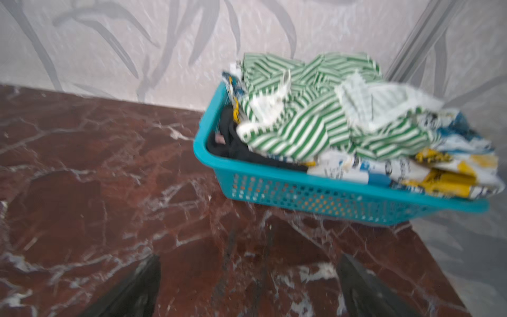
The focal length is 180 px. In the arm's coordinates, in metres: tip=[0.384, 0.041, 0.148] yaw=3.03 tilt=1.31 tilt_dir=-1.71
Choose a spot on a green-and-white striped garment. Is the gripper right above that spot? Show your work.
Green-and-white striped garment: at (307, 123)
Spot straight below the gripper: (229, 316)
Error right in the picture ≈ 0.072 m
Error up in the picture ≈ 0.142 m
Picture right, in the arm's axes = (cos(yaw), sin(yaw)) = (cos(3.03), sin(3.03)) = (-0.994, 0.111)
Picture up, in the arm's axes = (-sin(yaw), cos(yaw)) = (-0.111, -0.994)
Move = error right × picture right + error up × picture up = 0.072 × (-0.994, 0.111) + 0.142 × (-0.111, -0.994) = (-0.087, -0.133) m
New position = tip + move = (0.384, 0.041) + (-0.087, -0.133) = (0.297, -0.092) m
Distance to move = √((-0.087)² + (-0.133)²) = 0.159 m
Lined up (within 0.02 m)? 0.159 ≥ 0.02, so no
